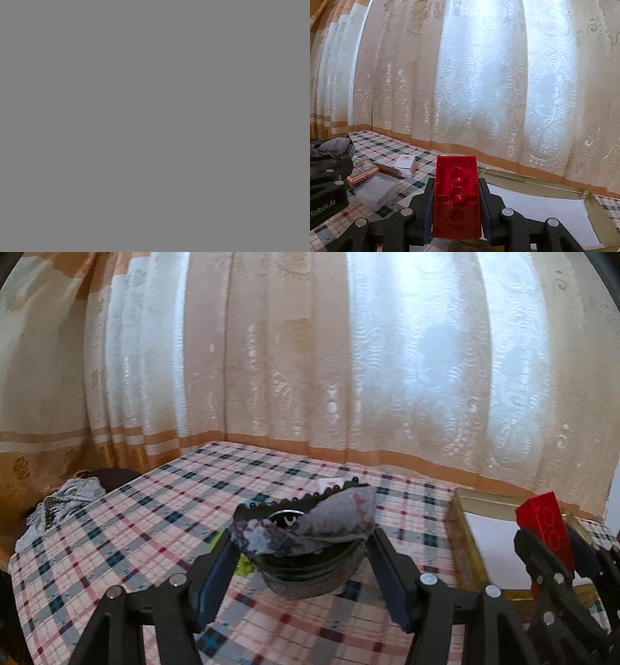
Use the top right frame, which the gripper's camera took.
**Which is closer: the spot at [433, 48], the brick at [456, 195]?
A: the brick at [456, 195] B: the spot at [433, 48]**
A

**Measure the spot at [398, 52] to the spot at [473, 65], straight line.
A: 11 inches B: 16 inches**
A

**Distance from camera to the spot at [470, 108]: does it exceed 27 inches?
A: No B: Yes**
A

